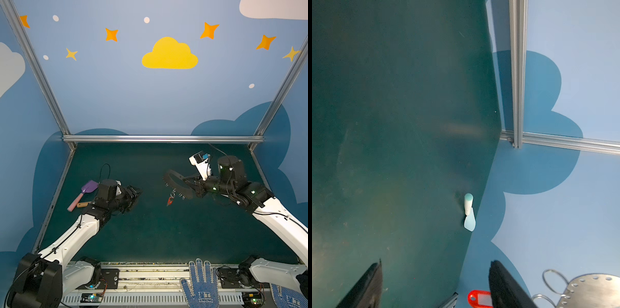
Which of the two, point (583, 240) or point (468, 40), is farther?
point (583, 240)

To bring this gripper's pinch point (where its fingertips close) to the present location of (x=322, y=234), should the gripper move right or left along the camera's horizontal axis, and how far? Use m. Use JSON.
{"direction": "left", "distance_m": 0.129}

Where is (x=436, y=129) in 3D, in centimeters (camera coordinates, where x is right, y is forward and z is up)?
(-5.9, 32.1, 4.1)

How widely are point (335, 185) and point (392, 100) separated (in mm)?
117

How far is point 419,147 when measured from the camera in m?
0.281

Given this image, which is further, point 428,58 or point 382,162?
point 428,58

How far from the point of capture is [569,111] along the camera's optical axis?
68.0 cm

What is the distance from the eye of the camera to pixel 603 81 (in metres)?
0.551

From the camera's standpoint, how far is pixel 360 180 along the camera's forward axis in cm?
18.3

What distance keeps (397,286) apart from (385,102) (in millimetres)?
298

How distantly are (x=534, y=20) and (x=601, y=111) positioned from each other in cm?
36.5

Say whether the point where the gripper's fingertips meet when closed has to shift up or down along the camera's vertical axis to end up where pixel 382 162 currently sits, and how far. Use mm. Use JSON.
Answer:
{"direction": "up", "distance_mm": 48}

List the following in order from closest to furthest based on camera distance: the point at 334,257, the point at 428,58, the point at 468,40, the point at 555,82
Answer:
the point at 334,257 → the point at 428,58 → the point at 468,40 → the point at 555,82

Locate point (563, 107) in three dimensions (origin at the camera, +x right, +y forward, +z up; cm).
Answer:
(31.8, 67.0, 14.2)

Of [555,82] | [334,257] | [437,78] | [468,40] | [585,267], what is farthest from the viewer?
[585,267]

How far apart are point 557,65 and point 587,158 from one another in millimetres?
431

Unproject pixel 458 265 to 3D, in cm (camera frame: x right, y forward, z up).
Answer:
(-3.0, 62.9, -39.6)

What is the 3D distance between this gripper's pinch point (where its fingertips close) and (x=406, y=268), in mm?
282

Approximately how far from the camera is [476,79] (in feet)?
1.515

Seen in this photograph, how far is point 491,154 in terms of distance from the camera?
777 mm

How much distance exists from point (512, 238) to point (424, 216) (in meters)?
0.531

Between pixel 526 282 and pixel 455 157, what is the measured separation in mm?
580

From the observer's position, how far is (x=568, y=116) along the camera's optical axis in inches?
27.77

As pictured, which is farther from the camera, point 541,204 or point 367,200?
point 541,204

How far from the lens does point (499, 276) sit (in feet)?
0.258

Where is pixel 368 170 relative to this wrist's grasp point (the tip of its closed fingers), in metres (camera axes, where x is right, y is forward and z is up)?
(-0.101, 0.105, 0.040)

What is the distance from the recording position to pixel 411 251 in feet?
1.015
